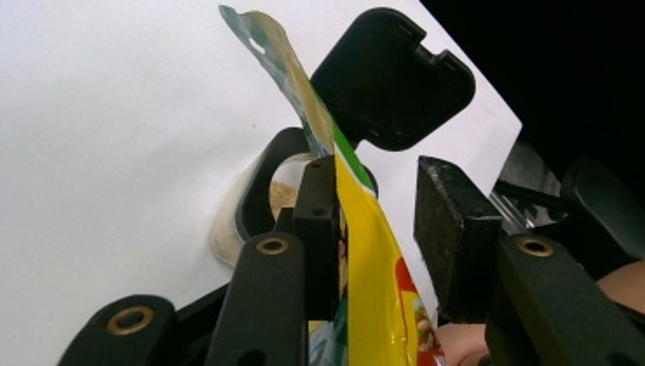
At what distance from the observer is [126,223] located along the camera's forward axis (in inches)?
9.50

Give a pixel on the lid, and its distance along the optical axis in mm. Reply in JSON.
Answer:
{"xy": [391, 79], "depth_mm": 197}

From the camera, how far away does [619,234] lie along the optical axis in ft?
1.215

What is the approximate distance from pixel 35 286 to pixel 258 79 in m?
0.205

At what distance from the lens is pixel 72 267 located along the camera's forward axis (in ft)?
0.728

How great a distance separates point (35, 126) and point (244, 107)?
133 millimetres

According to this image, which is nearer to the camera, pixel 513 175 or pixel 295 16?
pixel 295 16

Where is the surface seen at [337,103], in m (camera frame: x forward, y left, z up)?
(0.219, -0.009, 0.046)

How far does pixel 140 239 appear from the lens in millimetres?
242

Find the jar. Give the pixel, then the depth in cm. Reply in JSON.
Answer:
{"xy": [264, 201], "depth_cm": 20.1}

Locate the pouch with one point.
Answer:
[373,262]

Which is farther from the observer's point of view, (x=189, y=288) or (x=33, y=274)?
(x=189, y=288)

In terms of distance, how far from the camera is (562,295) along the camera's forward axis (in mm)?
60

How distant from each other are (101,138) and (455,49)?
1.296 feet

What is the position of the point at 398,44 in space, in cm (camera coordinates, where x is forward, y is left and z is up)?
(18.2, -3.7, 6.7)

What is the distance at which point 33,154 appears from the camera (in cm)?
23.0

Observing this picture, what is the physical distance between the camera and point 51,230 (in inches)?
8.76

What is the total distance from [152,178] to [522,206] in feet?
4.827

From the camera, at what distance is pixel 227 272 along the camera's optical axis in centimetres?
26.1

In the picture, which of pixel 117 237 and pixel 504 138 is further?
pixel 504 138
